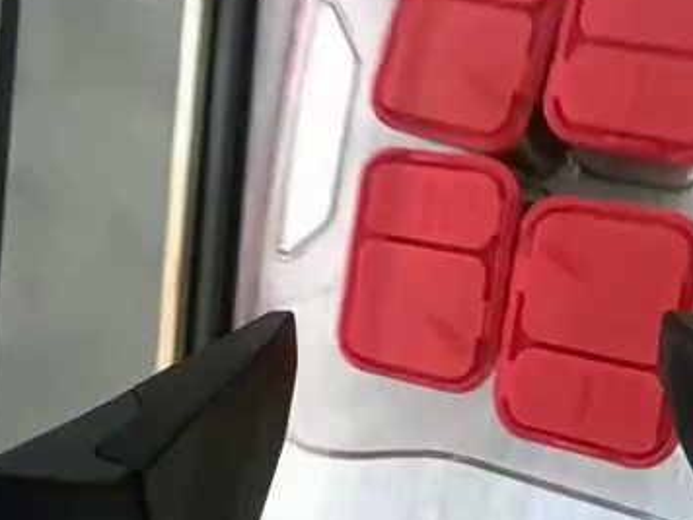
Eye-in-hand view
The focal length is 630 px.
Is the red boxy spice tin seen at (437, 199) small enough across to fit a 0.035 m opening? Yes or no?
No
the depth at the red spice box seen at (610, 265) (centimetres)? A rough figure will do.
Approximately 16 cm
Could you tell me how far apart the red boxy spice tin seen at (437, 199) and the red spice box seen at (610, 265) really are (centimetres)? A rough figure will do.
Approximately 5 cm
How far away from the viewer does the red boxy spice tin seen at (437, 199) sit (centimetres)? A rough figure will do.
Approximately 18 cm
